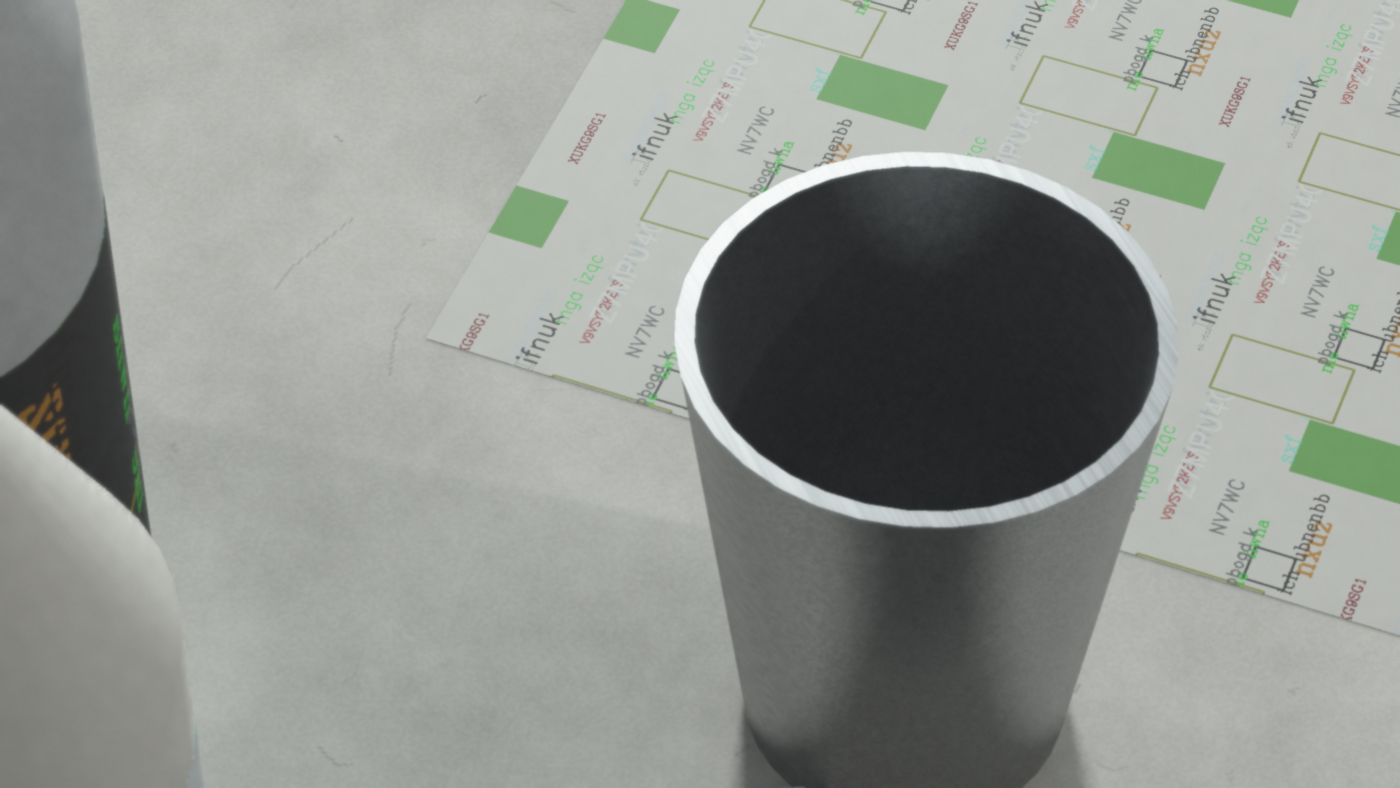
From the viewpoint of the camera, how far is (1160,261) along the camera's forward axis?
32.99 inches

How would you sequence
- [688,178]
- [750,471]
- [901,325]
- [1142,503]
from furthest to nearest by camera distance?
[688,178] → [1142,503] → [901,325] → [750,471]

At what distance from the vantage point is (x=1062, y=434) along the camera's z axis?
746mm

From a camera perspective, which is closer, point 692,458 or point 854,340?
point 854,340

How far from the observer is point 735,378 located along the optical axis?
731 millimetres

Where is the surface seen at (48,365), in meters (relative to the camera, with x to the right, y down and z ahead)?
(-0.090, -0.004, 0.627)

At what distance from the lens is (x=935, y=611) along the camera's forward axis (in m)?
0.696

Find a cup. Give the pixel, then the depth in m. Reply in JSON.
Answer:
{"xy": [919, 402], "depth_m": 0.759}

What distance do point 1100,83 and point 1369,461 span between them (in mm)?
104

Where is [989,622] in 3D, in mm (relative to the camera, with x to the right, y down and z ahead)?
(45, 35, 702)

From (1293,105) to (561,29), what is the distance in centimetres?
14.2

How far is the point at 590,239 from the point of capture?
0.841 m

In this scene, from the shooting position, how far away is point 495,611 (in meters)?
0.783

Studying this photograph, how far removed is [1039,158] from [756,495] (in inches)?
7.31

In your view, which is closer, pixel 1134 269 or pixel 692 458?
pixel 1134 269

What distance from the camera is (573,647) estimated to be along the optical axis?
778 millimetres

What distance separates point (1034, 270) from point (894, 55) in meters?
0.149

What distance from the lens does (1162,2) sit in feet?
2.899
